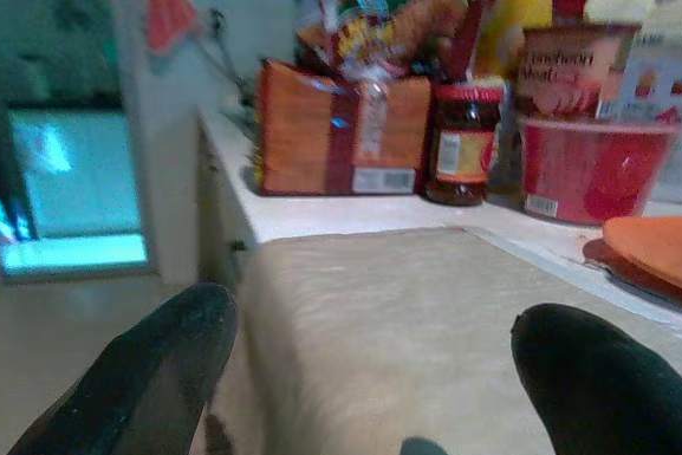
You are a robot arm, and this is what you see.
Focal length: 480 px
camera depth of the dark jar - 42.2 cm.
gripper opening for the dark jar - 5.4 cm.
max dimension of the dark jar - 10.5 cm.
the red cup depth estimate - 39.3 cm.
